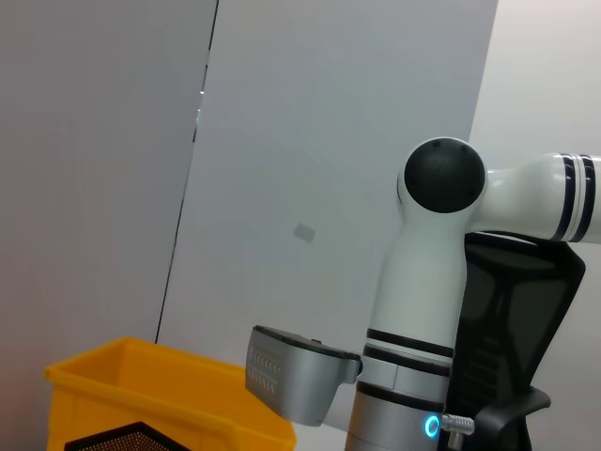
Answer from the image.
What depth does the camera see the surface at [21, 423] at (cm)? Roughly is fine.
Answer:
62 centimeters
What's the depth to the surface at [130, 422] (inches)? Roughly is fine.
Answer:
20 inches
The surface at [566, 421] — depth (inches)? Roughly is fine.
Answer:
97 inches
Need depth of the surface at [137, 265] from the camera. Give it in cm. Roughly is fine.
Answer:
80 centimeters
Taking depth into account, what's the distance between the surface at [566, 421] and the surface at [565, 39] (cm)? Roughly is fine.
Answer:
156 centimeters
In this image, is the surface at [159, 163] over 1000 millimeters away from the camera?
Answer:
no
